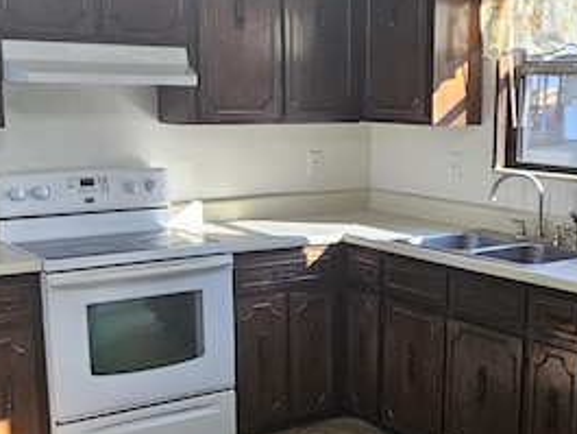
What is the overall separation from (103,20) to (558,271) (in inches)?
78.4

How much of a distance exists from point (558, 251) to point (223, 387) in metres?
1.47

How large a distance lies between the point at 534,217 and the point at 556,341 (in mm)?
917

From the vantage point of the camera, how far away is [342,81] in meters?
4.39

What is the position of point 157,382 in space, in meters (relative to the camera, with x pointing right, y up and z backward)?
(-0.50, -0.65, -3.72)

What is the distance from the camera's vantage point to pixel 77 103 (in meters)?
4.09

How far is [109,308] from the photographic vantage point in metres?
3.61

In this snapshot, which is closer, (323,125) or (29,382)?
(29,382)

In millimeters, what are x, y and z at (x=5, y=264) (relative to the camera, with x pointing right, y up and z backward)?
(-979, -173, -3420)

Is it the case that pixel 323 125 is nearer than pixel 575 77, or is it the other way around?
pixel 575 77

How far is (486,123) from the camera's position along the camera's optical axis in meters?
4.17

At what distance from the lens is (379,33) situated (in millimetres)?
4284

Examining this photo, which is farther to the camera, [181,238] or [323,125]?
[323,125]

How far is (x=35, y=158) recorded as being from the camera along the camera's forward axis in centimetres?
401

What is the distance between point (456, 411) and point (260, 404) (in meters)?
0.88

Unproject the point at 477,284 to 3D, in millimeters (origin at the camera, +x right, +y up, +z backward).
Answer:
(703, -249, -3430)

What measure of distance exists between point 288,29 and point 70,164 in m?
1.10

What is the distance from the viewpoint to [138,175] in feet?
13.6

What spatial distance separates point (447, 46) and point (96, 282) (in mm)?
1774

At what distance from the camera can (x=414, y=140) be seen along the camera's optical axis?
15.0 ft

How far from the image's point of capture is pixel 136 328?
369 cm
